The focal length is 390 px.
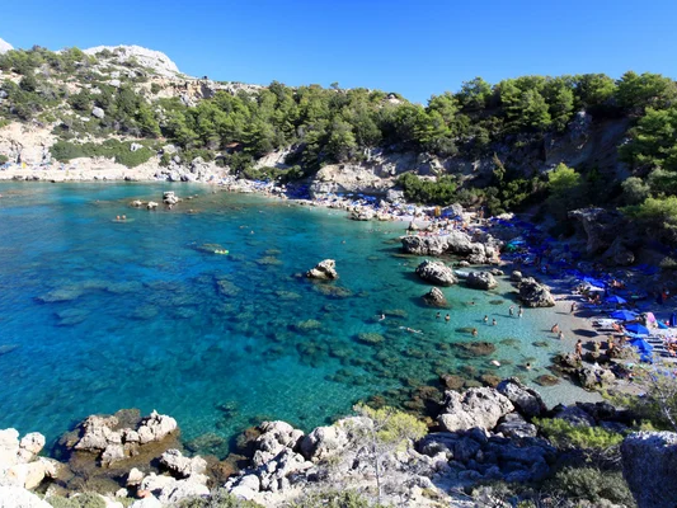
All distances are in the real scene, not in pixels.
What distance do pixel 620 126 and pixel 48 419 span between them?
6662 centimetres

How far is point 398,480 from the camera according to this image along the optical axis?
39.7 feet

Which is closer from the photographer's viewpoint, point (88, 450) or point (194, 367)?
point (88, 450)

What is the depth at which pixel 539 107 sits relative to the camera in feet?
194

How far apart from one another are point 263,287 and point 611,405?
24704 millimetres

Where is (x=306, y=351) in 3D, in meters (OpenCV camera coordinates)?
(-2.00, 6.04, 24.34)

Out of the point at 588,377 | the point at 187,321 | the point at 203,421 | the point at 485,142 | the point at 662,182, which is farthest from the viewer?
the point at 485,142

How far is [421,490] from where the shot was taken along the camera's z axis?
1205 centimetres

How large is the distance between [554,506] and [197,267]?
34452 mm

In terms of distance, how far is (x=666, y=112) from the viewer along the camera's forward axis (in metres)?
41.9

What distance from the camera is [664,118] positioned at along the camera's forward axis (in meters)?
40.9

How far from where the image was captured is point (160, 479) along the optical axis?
1386 centimetres

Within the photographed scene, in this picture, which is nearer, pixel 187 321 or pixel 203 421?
pixel 203 421

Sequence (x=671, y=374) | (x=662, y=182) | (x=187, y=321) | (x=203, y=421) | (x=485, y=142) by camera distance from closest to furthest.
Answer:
(x=671, y=374) → (x=203, y=421) → (x=187, y=321) → (x=662, y=182) → (x=485, y=142)

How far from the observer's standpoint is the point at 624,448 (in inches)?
347

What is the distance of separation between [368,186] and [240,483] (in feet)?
213

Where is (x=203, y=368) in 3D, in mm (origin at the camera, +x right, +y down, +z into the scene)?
(-7630, 6501, 21905)

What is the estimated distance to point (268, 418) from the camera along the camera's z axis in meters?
18.5

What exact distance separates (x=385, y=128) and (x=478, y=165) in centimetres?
2113

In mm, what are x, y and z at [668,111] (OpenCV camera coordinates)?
(34458, -14938, 42530)

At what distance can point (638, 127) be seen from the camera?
45.6 m

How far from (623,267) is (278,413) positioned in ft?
107

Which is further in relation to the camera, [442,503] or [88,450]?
[88,450]
